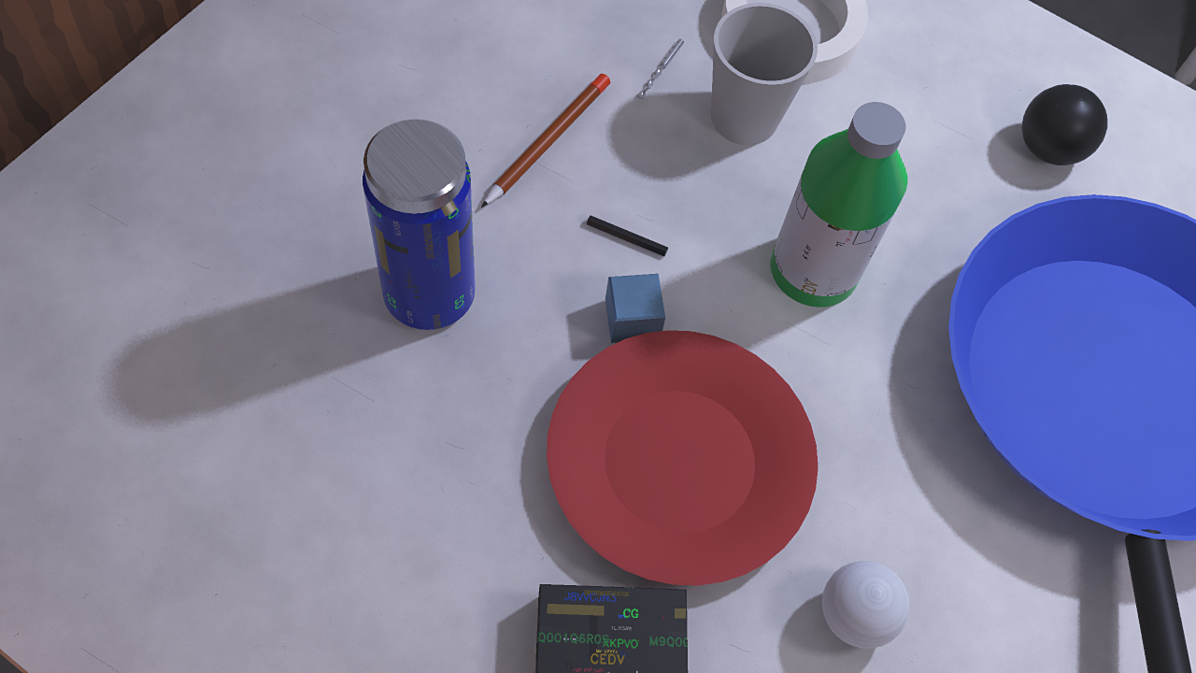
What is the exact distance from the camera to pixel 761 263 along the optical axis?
827 mm

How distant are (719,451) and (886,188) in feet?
0.620

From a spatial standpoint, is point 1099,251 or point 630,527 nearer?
point 630,527

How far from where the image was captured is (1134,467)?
0.772 meters

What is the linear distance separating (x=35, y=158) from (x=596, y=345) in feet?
1.316

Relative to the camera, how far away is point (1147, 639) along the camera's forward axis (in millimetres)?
676

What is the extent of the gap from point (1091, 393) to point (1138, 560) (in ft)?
0.424

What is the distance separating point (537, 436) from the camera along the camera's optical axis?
75.8cm

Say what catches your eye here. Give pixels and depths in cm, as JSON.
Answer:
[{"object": "ball", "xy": [1064, 124], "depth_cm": 83.7}]

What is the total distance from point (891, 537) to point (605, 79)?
377mm

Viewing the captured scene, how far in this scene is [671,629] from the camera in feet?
2.234

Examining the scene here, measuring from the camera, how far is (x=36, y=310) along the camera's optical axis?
0.774m

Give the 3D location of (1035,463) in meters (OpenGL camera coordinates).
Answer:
(0.276, -0.080, -0.769)

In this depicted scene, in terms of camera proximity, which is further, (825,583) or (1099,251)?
(1099,251)

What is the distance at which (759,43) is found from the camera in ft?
2.795

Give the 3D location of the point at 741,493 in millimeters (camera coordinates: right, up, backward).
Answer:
(88, -96, -746)

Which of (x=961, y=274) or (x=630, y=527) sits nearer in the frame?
(x=630, y=527)

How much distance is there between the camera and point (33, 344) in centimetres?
76.3
